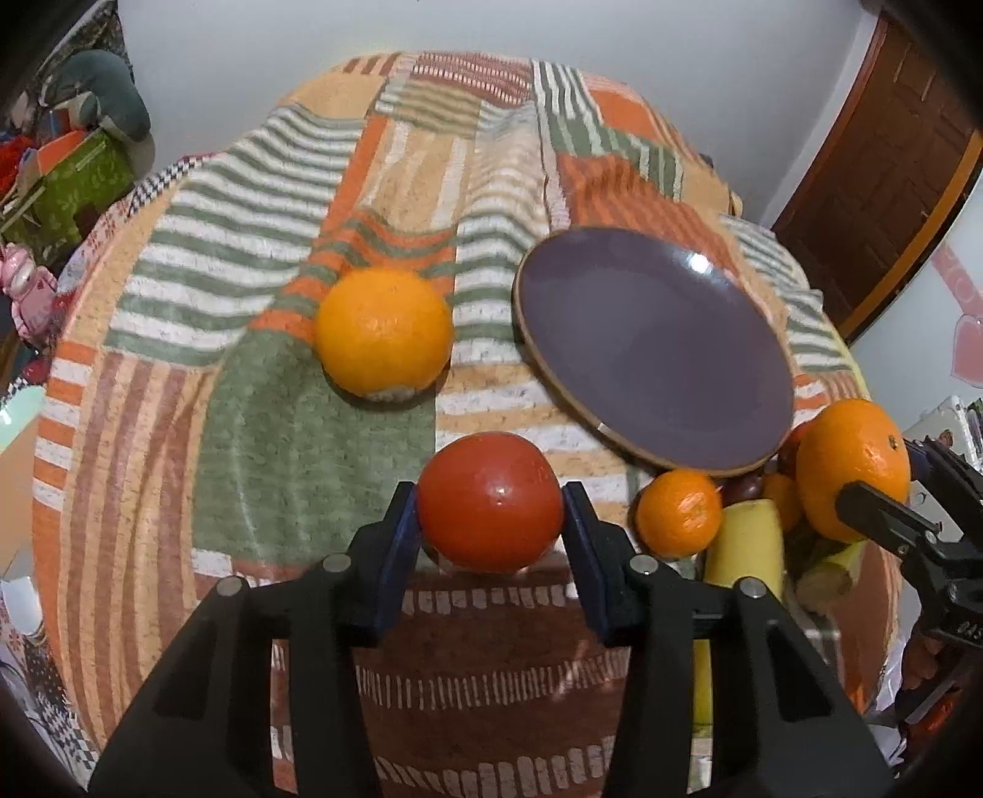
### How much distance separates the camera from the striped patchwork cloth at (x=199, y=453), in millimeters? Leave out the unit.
117

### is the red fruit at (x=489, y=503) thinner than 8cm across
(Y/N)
Y.

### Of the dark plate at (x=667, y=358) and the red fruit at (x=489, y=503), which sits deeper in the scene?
dark plate

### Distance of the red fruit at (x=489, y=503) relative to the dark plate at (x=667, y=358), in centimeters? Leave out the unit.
16.1

